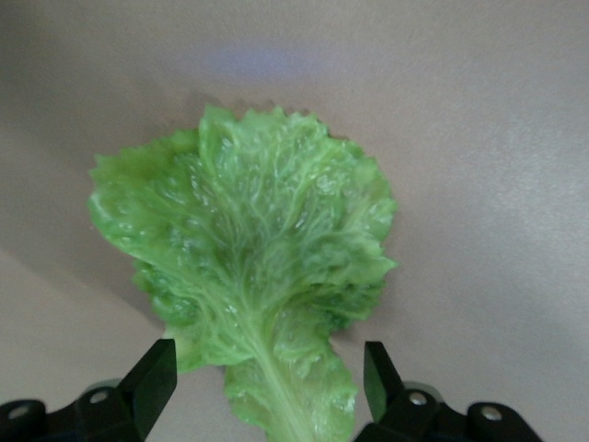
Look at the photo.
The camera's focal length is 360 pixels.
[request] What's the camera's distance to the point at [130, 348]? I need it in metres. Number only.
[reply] 0.184
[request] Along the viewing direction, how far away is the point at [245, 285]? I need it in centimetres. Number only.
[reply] 13.6
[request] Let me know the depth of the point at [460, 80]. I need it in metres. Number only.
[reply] 0.123
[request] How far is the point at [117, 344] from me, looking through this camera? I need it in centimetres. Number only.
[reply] 18.5
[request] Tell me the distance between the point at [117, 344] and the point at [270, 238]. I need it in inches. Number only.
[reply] 4.5
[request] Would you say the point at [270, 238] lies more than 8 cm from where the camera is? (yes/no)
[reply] yes
